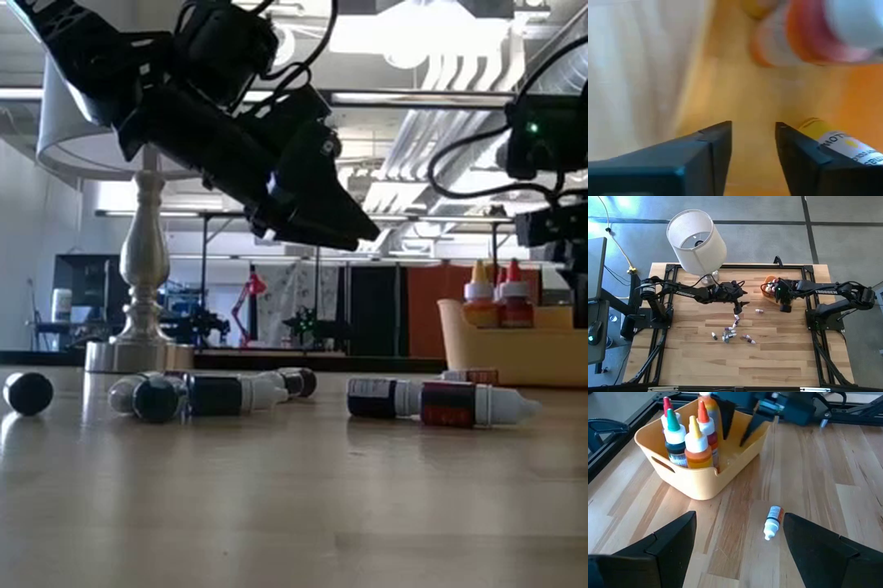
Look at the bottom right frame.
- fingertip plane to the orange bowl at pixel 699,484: 0.13 m.
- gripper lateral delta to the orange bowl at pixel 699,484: Left 0.05 m.
